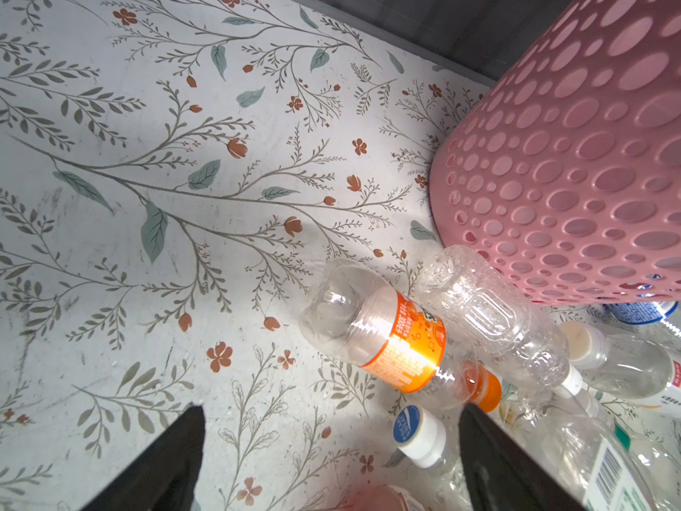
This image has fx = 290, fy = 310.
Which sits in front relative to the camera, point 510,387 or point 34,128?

point 34,128

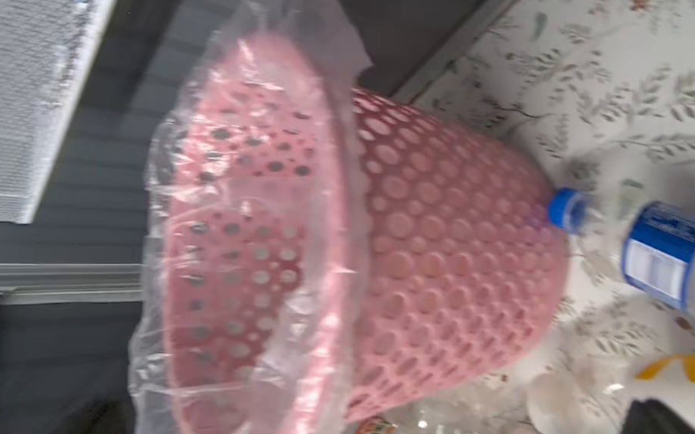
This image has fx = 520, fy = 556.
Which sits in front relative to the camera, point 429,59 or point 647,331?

point 647,331

